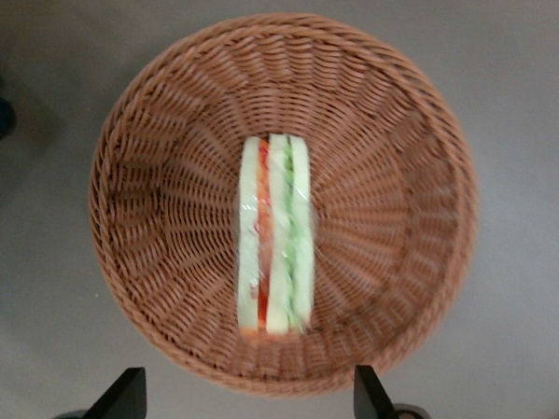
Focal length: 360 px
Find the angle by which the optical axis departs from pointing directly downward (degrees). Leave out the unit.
11

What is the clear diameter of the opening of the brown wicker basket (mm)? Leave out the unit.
272

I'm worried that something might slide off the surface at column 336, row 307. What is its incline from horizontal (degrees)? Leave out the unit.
4

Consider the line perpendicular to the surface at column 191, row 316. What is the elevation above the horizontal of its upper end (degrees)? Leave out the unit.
32

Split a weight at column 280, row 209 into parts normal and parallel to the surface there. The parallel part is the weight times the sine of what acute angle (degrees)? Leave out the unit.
44

